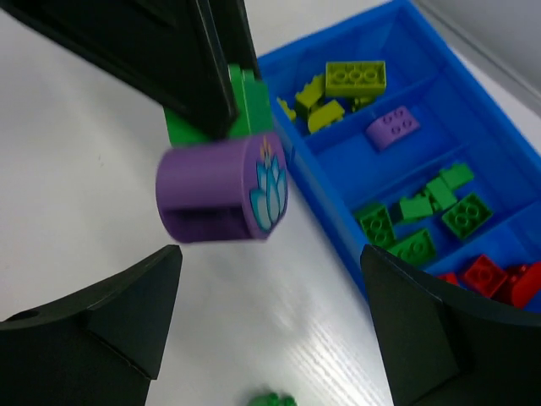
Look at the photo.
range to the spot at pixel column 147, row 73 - 105 mm
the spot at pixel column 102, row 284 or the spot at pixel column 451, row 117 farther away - The spot at pixel column 451, row 117
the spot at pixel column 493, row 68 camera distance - 442 mm
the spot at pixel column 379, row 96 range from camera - 407 mm
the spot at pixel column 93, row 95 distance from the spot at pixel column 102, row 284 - 386 mm
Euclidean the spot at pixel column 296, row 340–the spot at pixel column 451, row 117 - 293 mm
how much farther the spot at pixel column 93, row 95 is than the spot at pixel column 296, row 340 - 75 mm
